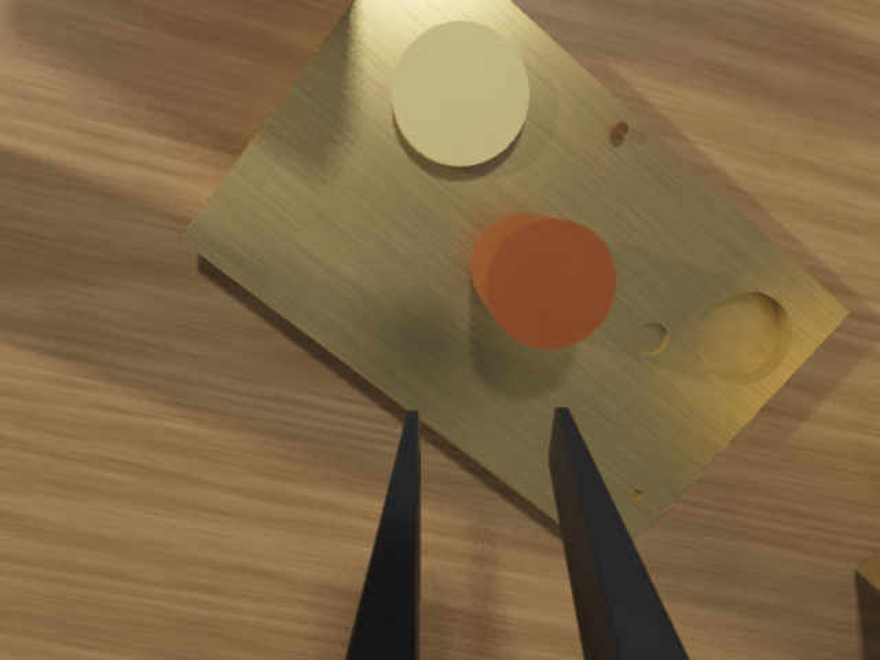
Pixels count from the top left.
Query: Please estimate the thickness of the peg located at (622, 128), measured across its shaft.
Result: 0.5 cm
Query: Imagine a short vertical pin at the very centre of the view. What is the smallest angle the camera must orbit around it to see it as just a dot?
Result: 13°
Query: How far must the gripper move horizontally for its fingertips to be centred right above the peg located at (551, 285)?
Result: 3.3 cm
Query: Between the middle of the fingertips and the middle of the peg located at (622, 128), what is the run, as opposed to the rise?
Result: 8.9 cm
